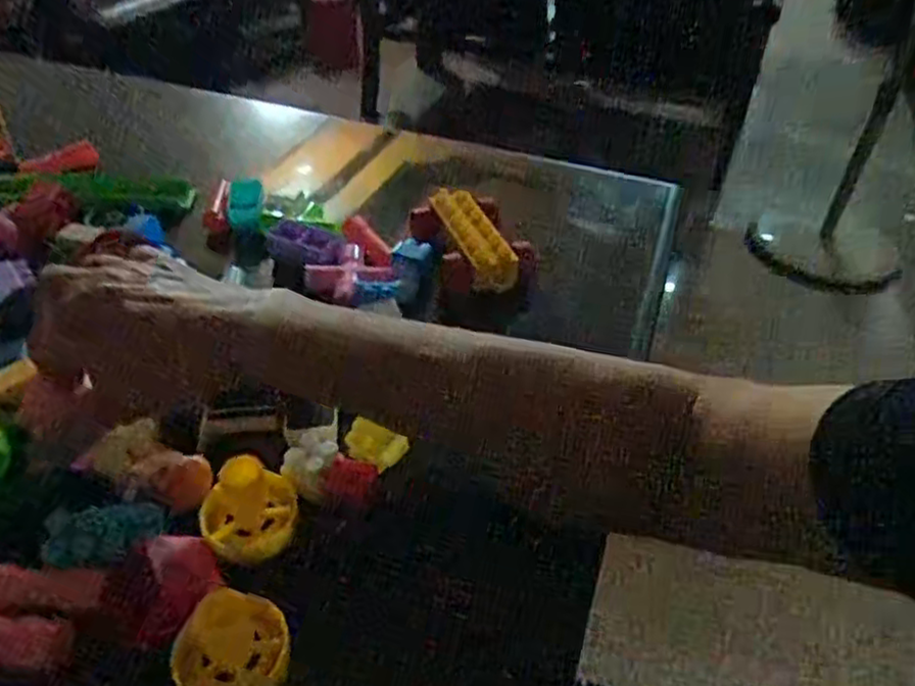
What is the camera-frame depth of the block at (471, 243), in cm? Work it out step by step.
Edges: (445, 187), (503, 292)
Real size parallel to the image plane ≈ 8.2 cm
Size in the image = √((503 − 445)² + (292 − 187)²) = 120 px
Focal length ≈ 710 px
Depth = focal length × real size ÷ size in the image = 710 × 8.2 ÷ 120 = 48.5 cm
